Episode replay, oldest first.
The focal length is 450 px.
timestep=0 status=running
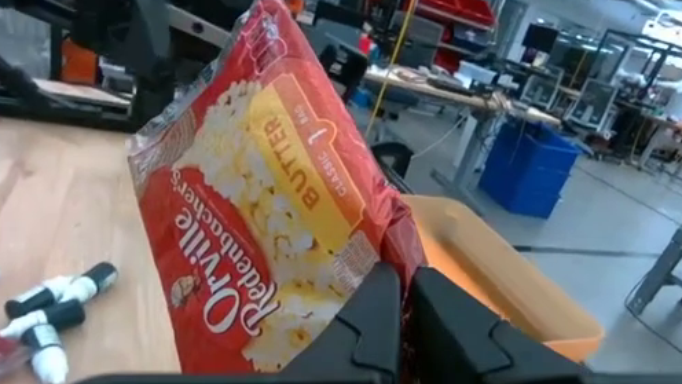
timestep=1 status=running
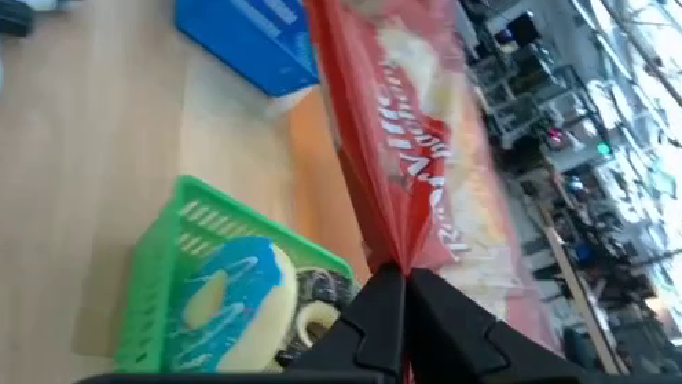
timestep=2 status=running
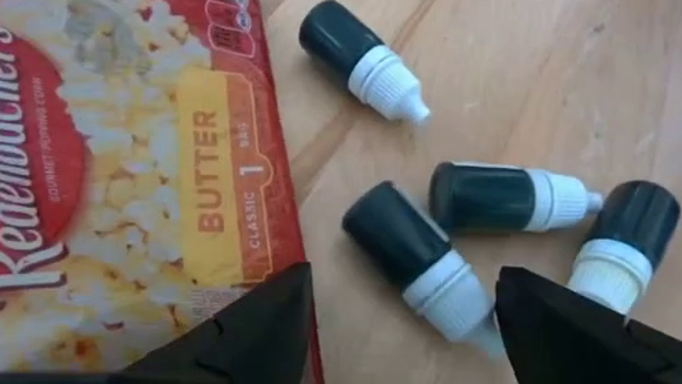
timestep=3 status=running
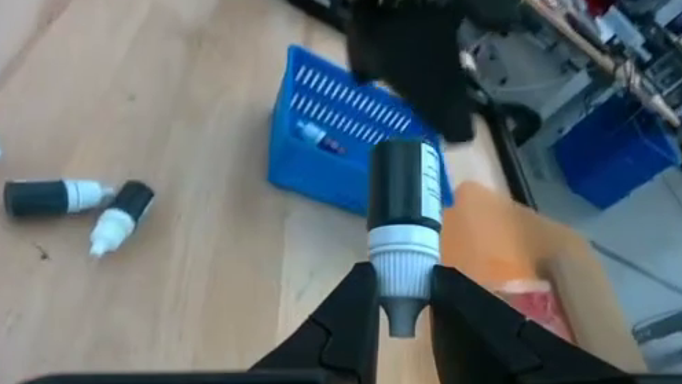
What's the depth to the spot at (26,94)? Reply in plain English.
Roughly 0.272 m from the viewpoint.
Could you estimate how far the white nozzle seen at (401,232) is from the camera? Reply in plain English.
The depth is 0.102 m.
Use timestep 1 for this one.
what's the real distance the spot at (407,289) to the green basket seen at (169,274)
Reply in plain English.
Straight line: 0.144 m.
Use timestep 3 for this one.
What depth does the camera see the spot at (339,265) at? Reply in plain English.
0.326 m.
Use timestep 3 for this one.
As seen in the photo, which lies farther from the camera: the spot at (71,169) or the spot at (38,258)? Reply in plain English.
The spot at (71,169) is further.
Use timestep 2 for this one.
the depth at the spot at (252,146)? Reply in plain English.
0.108 m.
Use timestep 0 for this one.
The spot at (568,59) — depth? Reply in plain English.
4.978 m or so.
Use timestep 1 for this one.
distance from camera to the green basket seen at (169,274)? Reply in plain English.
Depth: 0.202 m.
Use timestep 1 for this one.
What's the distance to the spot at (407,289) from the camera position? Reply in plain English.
0.091 m.
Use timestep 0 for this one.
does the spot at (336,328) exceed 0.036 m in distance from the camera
yes
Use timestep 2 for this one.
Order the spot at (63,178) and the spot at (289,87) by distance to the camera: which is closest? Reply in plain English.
Looks like the spot at (63,178).
